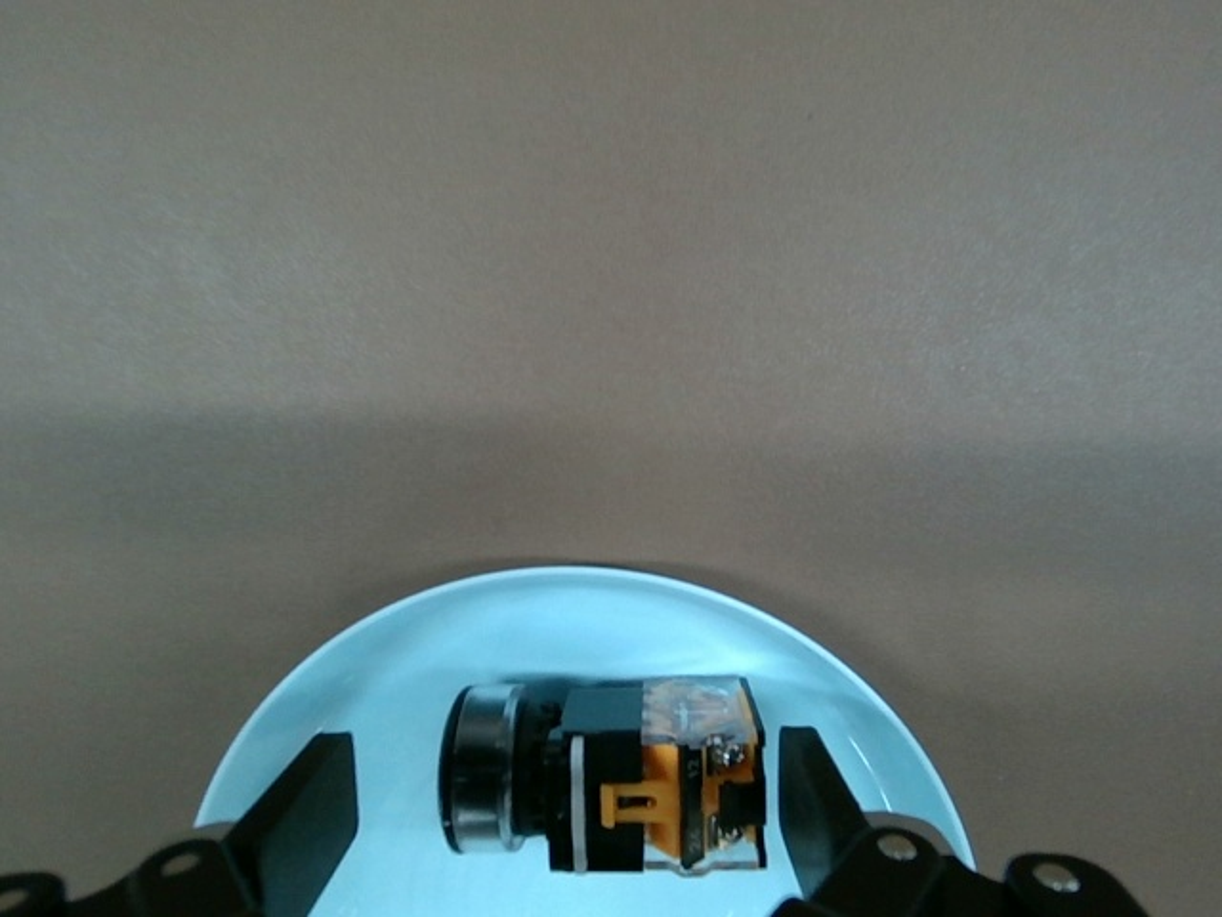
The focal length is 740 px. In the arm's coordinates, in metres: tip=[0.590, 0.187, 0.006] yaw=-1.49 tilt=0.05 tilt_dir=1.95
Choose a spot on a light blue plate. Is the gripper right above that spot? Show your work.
Light blue plate: at (384, 682)
Where the gripper would land: (570, 746)
Gap right in the image ~ -0.045 m
Gap up in the image ~ 0.010 m
Image right, in the arm's axes = (cos(yaw), sin(yaw)) = (cos(-1.49), sin(-1.49)) = (0.081, -0.997)
Image up, in the arm's axes = (-sin(yaw), cos(yaw)) = (0.997, 0.081)
Move = gap right * image right + gap up * image up = -0.045 * (0.081, -0.997) + 0.010 * (0.997, 0.081) = (0.006, 0.046) m
New position = tip + move = (0.590, 0.187) + (0.006, 0.046) = (0.596, 0.233) m
Distance to move = sqrt(0.006**2 + 0.046**2) = 0.046 m
Lined up (within 0.02 m)? 0.046 >= 0.02, so no
